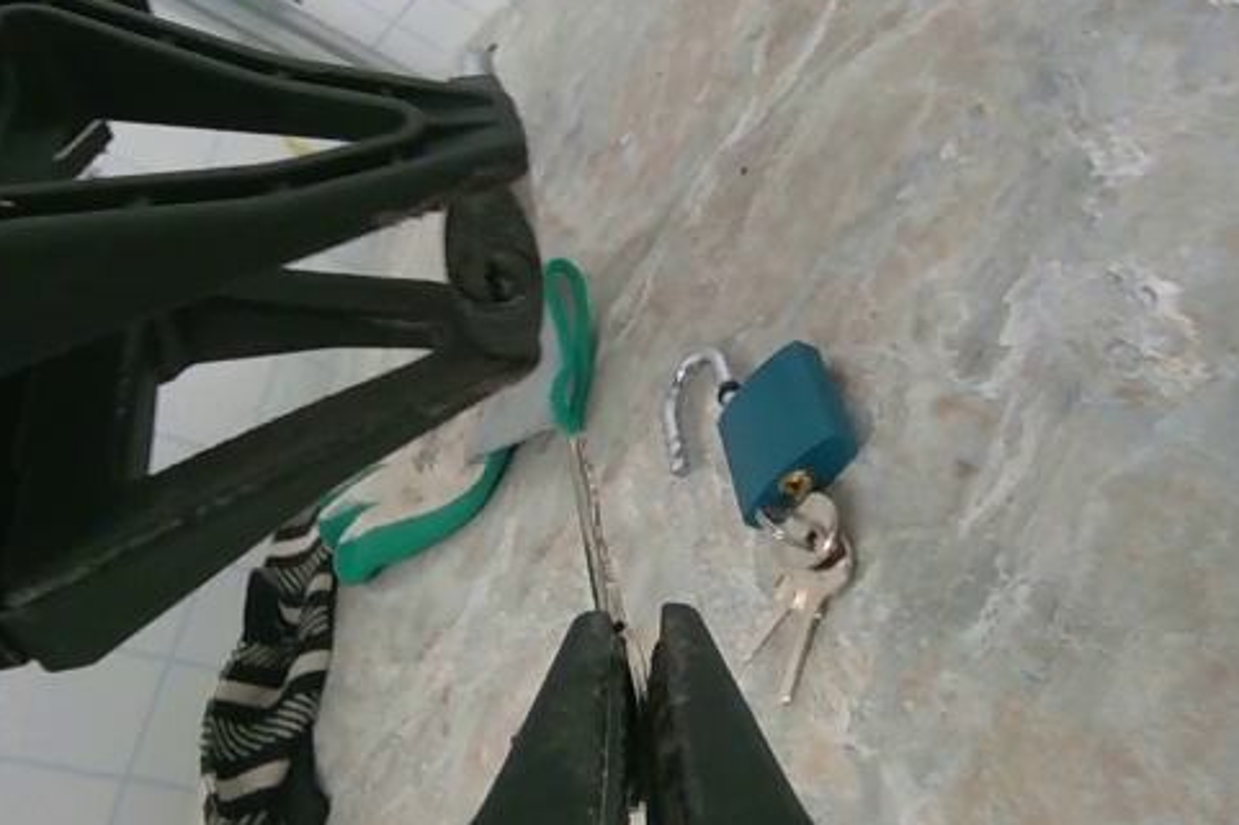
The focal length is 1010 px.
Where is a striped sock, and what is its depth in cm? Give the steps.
Location: (276, 725)
Edges: (211, 701), (319, 706)
Apparent size = √((319 - 211)² + (706 - 701)²) = 108 px
True size ≈ 4.8 cm
Distance from the camera = focal length · true size / apparent size = 1010 · 4.8 / 108 = 44.9 cm
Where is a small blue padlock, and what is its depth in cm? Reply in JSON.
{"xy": [789, 426], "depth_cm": 25.5}
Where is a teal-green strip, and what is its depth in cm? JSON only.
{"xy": [423, 527], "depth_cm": 43.2}
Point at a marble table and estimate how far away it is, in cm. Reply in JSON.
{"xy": [1124, 143], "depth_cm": 22.0}
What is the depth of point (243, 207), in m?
0.11
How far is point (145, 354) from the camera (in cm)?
15.6
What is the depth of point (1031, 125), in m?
0.24
